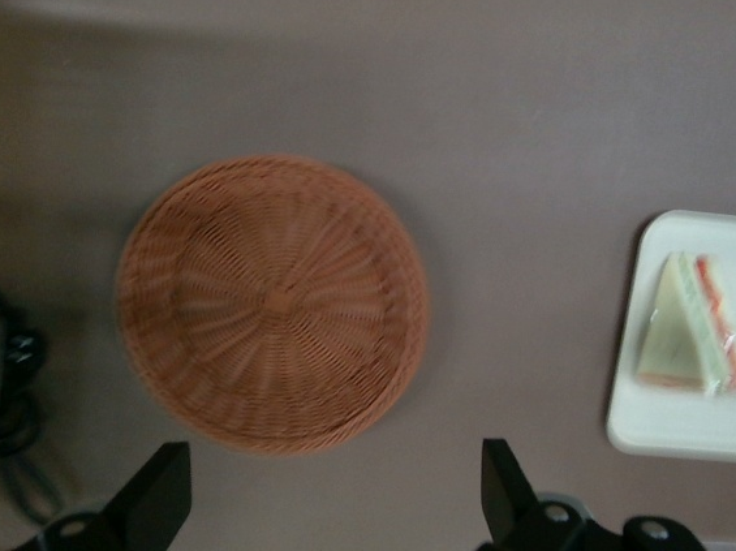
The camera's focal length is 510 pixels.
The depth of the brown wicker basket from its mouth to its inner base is 4.2 cm.
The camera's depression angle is 77°.
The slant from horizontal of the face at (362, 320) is 5°.
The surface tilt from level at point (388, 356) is 52°.
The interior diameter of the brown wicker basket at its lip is 27.4 cm.
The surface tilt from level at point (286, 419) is 48°.
